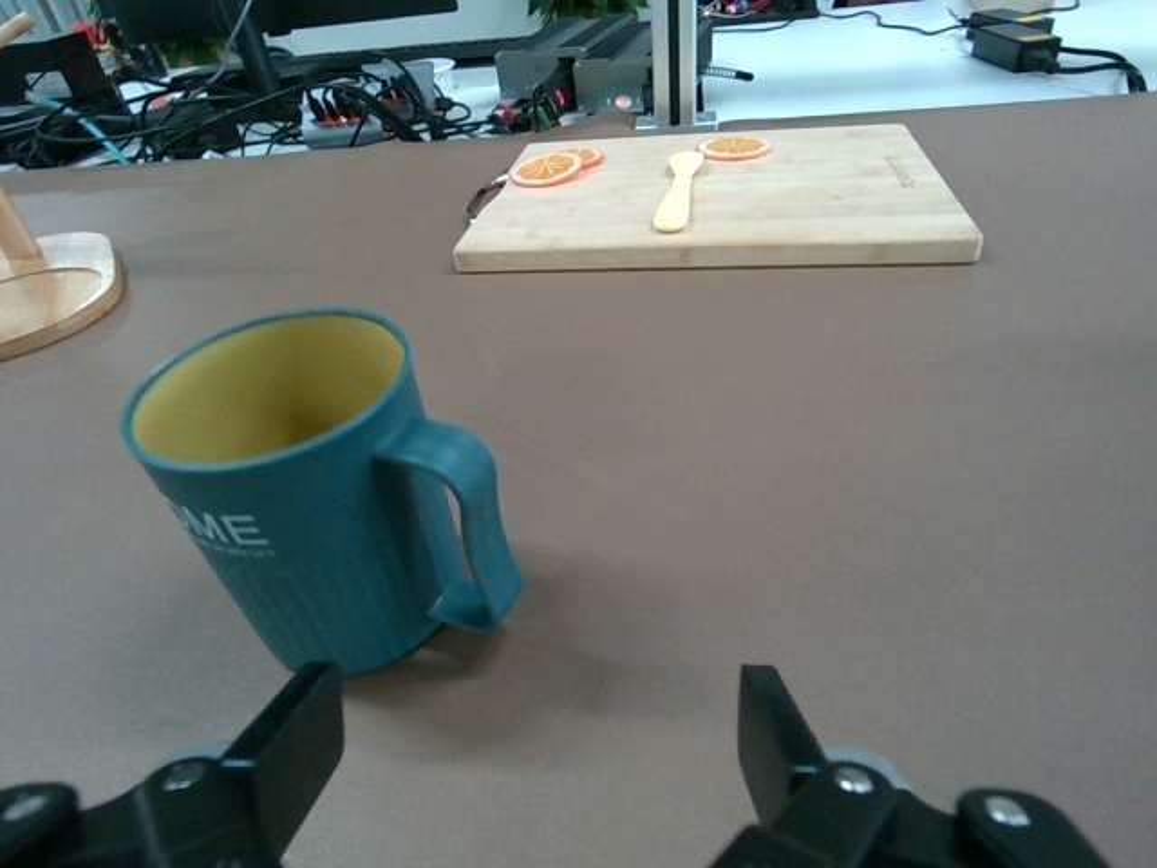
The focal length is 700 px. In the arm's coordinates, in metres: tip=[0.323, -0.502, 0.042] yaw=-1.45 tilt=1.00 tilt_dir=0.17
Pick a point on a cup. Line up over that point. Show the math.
Cup: pixel (358, 577)
Where the gripper would land: (564, 807)
Offset right in the picture ≈ -0.057 m
Offset up in the picture ≈ 0.049 m
Picture right, in the arm's axes = (cos(yaw), sin(yaw)) = (cos(-1.45), sin(-1.45)) = (0.121, -0.993)
Picture up, in the arm's axes = (-sin(yaw), cos(yaw)) = (0.993, 0.121)
Move = offset right × picture right + offset up × picture up = -0.057 × (0.121, -0.993) + 0.049 × (0.993, 0.121) = (0.042, 0.063) m
Goal = tip + move = (0.323, -0.502) + (0.042, 0.063) = (0.365, -0.439) m
Distance to move = √(0.042² + 0.063²) = 0.076 m
Already lined up (within 0.02 m)? 0.076 ≥ 0.02, so no
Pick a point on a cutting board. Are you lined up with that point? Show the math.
Cutting board: pixel (837, 194)
Where the gripper would land: (564, 807)
Offset right in the picture ≈ 0.188 m
Offset up in the picture ≈ 0.392 m
Picture right, in the arm's axes = (cos(yaw), sin(yaw)) = (cos(-1.45), sin(-1.45)) = (0.121, -0.993)
Picture up, in the arm's axes = (-sin(yaw), cos(yaw)) = (0.993, 0.121)
Move = offset right × picture right + offset up × picture up = 0.188 × (0.121, -0.993) + 0.392 × (0.993, 0.121) = (0.412, -0.139) m
Goal = tip + move = (0.323, -0.502) + (0.412, -0.139) = (0.735, -0.641) m
Distance to move = √(0.412² + (-0.139)²) = 0.435 m
Lined up (within 0.02 m)? 0.435 ≥ 0.02, so no
